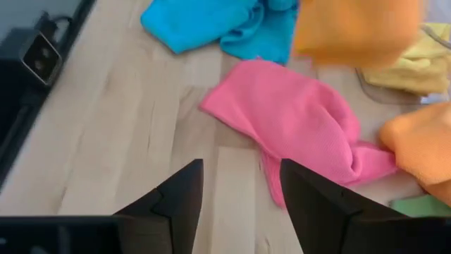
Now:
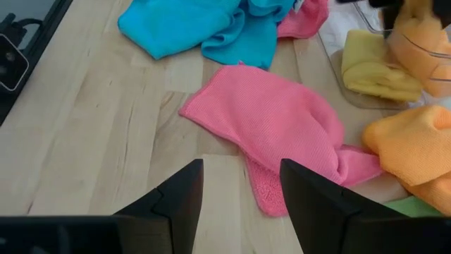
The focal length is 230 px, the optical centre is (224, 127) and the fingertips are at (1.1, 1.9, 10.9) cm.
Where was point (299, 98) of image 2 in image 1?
[315, 93]
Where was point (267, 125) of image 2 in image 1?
[283, 121]
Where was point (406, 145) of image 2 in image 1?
[423, 143]
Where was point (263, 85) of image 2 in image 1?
[280, 80]
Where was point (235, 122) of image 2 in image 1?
[252, 116]
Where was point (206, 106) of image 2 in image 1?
[224, 100]
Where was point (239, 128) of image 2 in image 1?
[255, 122]
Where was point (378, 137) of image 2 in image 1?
[394, 135]
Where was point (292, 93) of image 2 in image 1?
[308, 88]
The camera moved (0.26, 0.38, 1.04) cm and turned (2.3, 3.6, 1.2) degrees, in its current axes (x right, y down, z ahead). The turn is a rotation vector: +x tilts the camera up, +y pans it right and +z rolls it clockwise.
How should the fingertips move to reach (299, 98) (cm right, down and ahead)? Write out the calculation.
Match in image 1: (315, 93)
Lens distortion: small
Corrected for the turn = (315, 93) rotated by (-2.3, -3.6, -1.2) degrees = (298, 101)
Parallax in y = 101 - 98 = 3 px, too small to triangulate
Depth ≈ 27.2 cm
Right of the camera = (x - centre x) * depth / focal length = (299 - 224) * 27.2 / 230 = 8.9 cm
Down from the camera = (y - centre y) * depth / focal length = (98 - 127) * 27.2 / 230 = -3.4 cm
Offset = (right, down, depth) - fingertips = (8.9, -3.4, 27.2) - (1.1, 1.9, 10.9) = (7.8, -5.3, 16.3) cm
Would closing now pinch that exact spot? no
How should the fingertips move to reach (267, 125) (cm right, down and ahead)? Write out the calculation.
Match in image 1: (283, 121)
Lens distortion: small
Corrected for the turn = (283, 121) rotated by (-2.3, -3.6, -1.2) degrees = (268, 129)
Parallax in y = 129 - 125 = 4 px, too small to triangulate
Depth ≈ 24.8 cm
Right of the camera = (x - centre x) * depth / focal length = (267 - 224) * 24.8 / 230 = 4.6 cm
Down from the camera = (y - centre y) * depth / focal length = (125 - 127) * 24.8 / 230 = -0.2 cm
Offset = (right, down, depth) - fingertips = (4.6, -0.2, 24.8) - (1.1, 1.9, 10.9) = (3.5, -2.1, 13.9) cm
Would closing now pinch that exact spot? no
